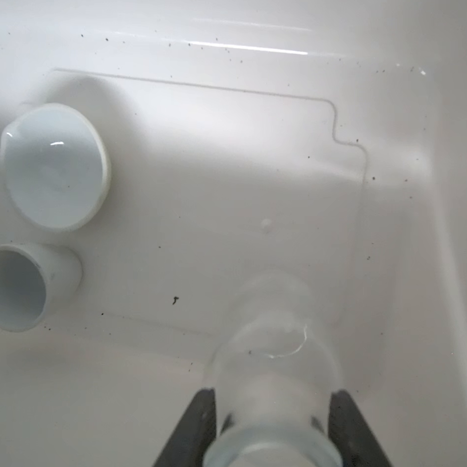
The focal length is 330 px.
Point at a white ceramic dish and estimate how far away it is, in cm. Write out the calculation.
Position in the image: (55, 162)
Endpoints: (27, 112), (83, 224)
Size in pixels = √((83 − 27)² + (224 − 112)²) = 125 px
True size ≈ 6.6 cm
Depth = focal length × true size ÷ size in pixels = 330 × 6.6 ÷ 125 = 17.4 cm
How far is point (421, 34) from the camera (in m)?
0.170
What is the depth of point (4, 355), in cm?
23.5
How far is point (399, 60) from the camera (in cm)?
17.2
